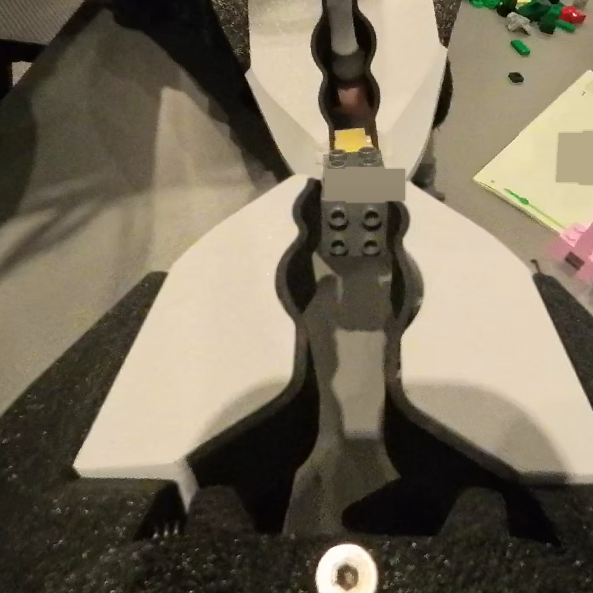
Question: Which lies at a shorter distance from the camera: the spot at pixel 385,72 or the spot at pixel 466,108? Use a full sentence.
Answer: In the comparison between the spot at pixel 385,72 and the spot at pixel 466,108, the closer to the camera is the spot at pixel 385,72.

Question: Checking: how far is the spot at pixel 507,207 from my camera right now (m)? Use a full sentence.
Answer: Along the camera's viewing axis, the spot at pixel 507,207 is 0.250 m out.

Question: Please compute the straight-line distance between the spot at pixel 107,266 and the spot at pixel 385,72. In m, please. Use a full sentence.
Answer: From the spot at pixel 107,266 to the spot at pixel 385,72 it is 0.131 m.

Question: am i right that the spot at pixel 147,449 is further from camera than the spot at pixel 107,266
True or false?
Answer: false

